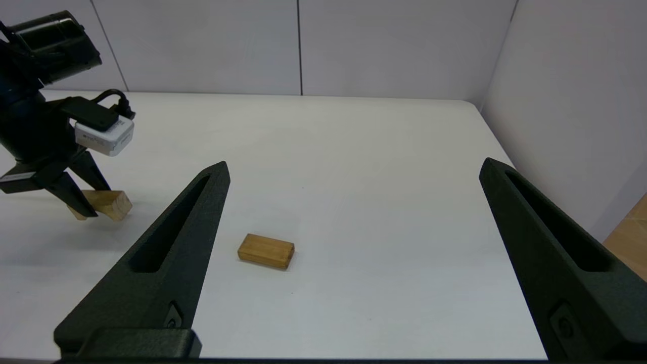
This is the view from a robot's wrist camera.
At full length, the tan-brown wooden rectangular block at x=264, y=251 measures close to 5.6 cm.
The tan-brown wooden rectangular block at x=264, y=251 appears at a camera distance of 34.0 cm.
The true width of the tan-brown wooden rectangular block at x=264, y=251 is 2.8 cm.
